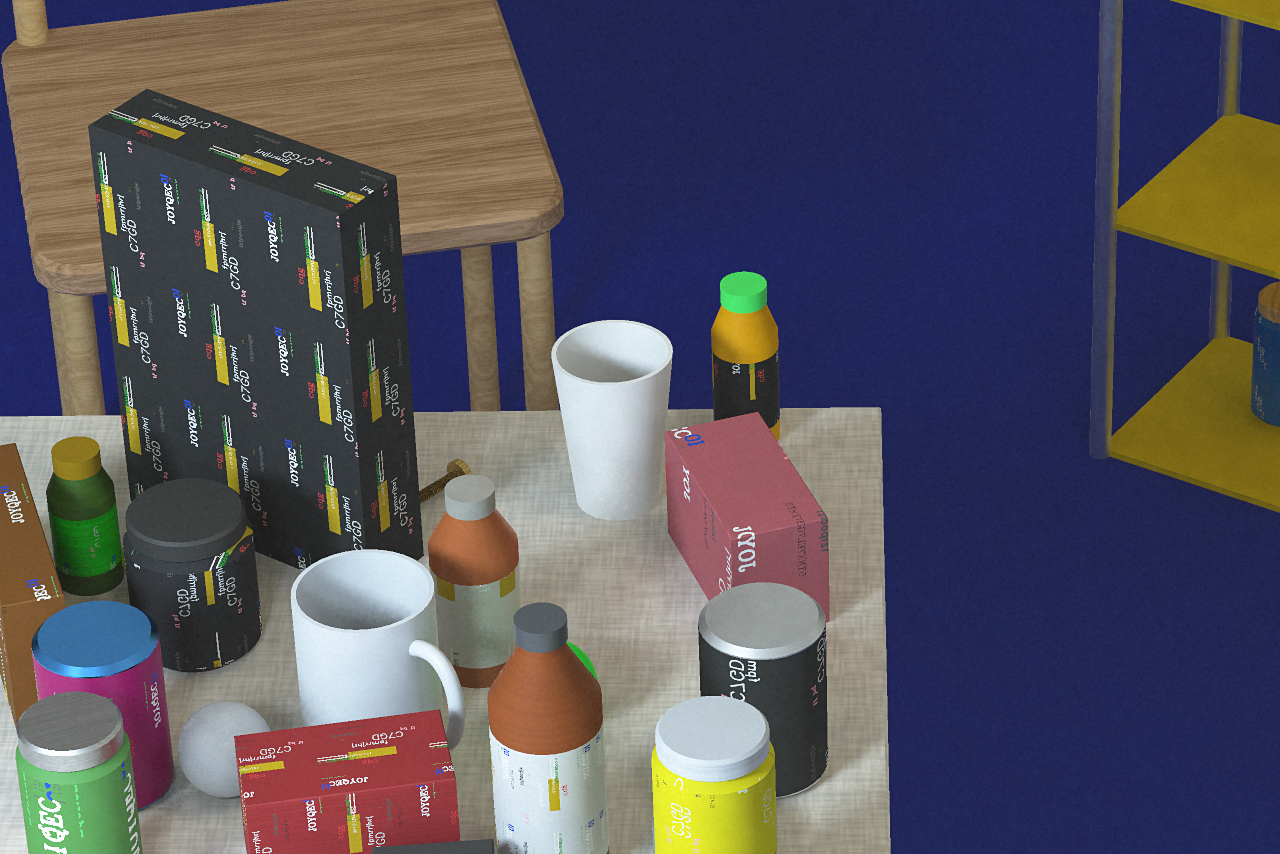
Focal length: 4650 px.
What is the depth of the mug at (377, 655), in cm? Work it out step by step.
Real size ≈ 10.5 cm
Edge pixels: (368, 549), (383, 716)
Size in the image = √((383 - 368)² + (716 - 549)²) = 168 px
Depth = focal length × real size / size in the image = 4650 × 10.5 / 168 = 290.6 cm
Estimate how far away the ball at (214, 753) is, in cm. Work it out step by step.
Real size ≈ 5.5 cm
Edge pixels: (198, 788), (238, 703)
Size in the image = √((238 - 198)² + (788 - 703)²) = 94 px
Depth = focal length × real size / size in the image = 4650 × 5.5 / 94 = 272.1 cm
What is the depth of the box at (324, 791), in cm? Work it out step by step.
Real size ≈ 12.0 cm
Edge pixels: (241, 802), (454, 775)
Size in the image = √((454 - 241)² + (802 - 775)²) = 215 px
Depth = focal length × real size / size in the image = 4650 × 12.0 / 215 = 259.5 cm
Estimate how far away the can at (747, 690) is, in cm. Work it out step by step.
Real size ≈ 7.3 cm
Edge pixels: (700, 692), (826, 689)
Size in the image = √((826 - 700)² + (692 - 689)²) = 126 px
Depth = focal length × real size / size in the image = 4650 × 7.3 / 126 = 269.4 cm
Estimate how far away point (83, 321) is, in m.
3.79
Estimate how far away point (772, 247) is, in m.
4.64
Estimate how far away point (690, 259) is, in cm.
462.2
